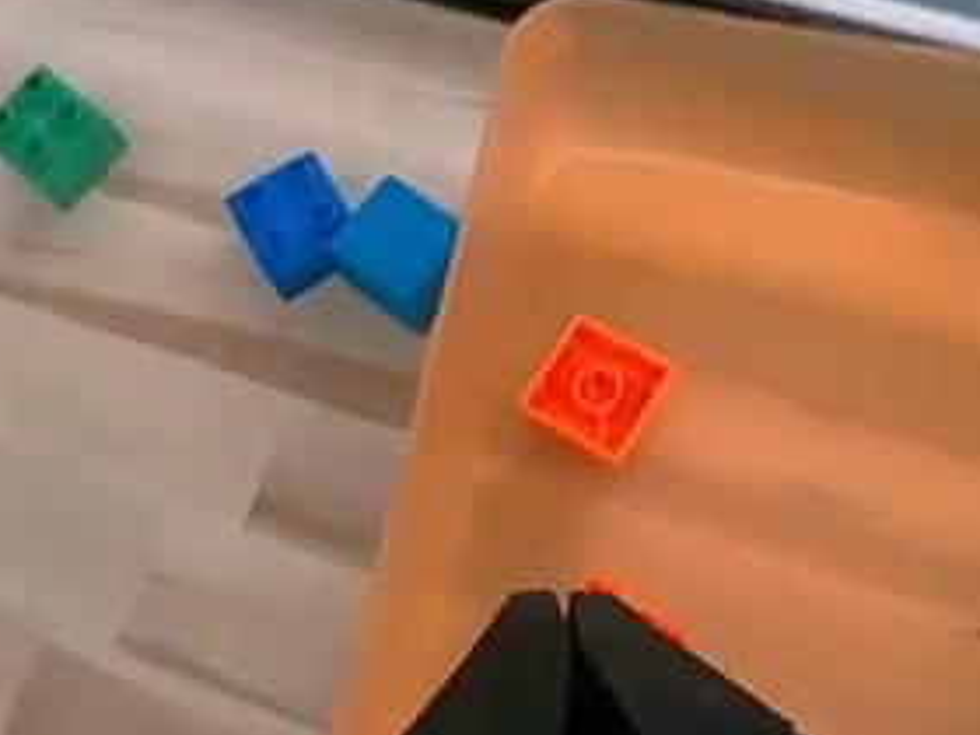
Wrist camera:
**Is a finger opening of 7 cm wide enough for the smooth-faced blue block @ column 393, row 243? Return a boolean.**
true

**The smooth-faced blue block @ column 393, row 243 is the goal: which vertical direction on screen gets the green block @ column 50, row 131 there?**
down

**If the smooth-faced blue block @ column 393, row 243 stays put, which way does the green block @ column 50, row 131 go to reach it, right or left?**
right

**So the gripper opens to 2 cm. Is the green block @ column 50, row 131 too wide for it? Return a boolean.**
true

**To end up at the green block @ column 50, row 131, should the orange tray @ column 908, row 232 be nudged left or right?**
left

